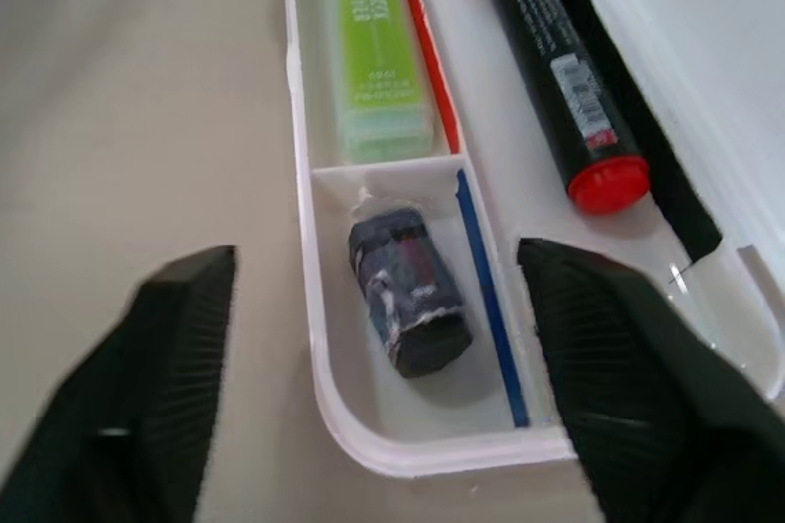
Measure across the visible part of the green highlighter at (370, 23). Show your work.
Actual size ≈ 2.5 cm
Endpoints: (327, 29), (411, 18)
Size in pixels = √((411 - 327)² + (29 - 18)²) = 85 px
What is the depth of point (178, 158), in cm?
16.2
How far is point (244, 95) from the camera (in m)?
0.17
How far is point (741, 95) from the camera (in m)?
0.12
